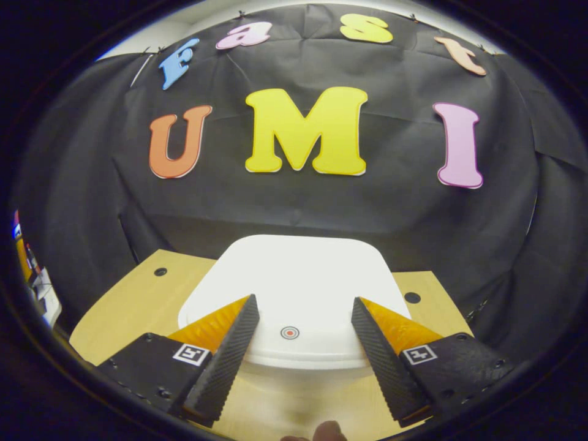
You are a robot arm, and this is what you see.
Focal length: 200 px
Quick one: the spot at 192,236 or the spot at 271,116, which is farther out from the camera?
the spot at 192,236

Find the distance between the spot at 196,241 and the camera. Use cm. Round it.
67 cm

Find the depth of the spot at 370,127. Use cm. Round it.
45 cm

